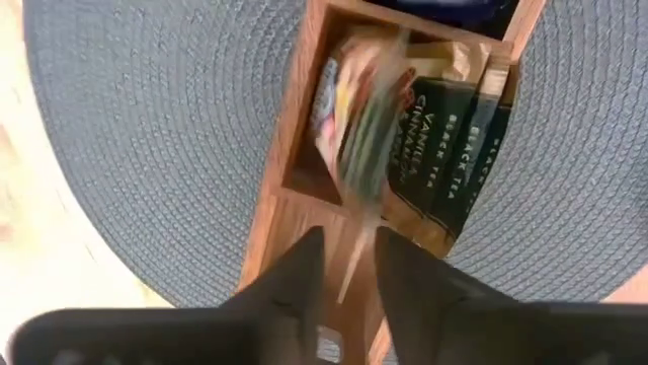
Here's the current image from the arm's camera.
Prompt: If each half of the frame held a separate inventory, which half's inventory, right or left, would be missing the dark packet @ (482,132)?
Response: left

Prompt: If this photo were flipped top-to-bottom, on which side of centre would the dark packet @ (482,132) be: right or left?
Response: right

